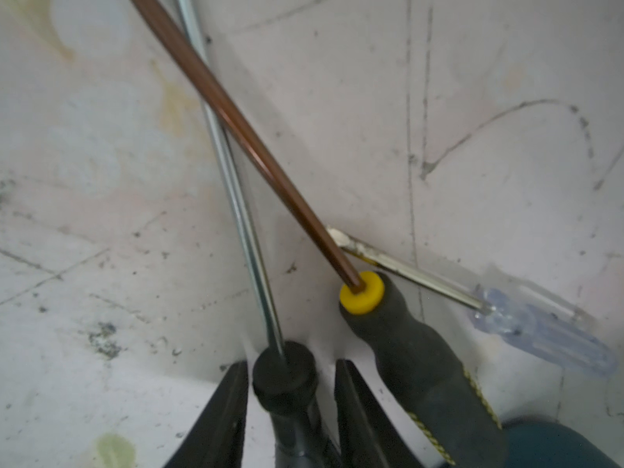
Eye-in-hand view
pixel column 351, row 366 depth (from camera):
9.1 centimetres.
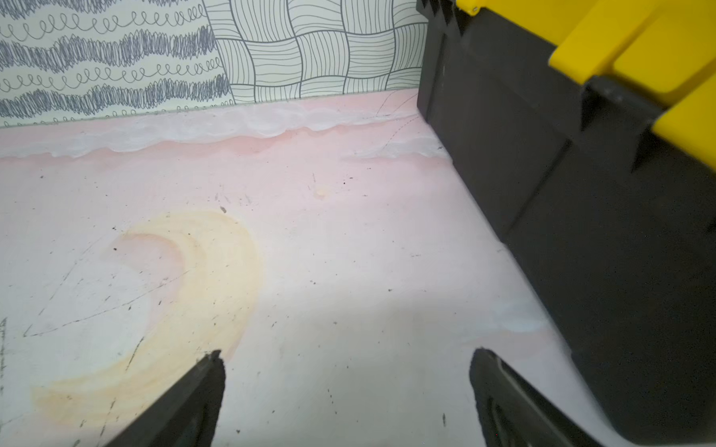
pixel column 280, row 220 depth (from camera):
23.7 centimetres.
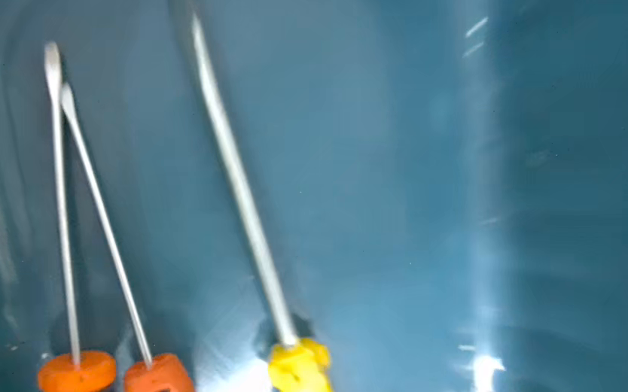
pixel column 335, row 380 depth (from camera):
15.1 centimetres.
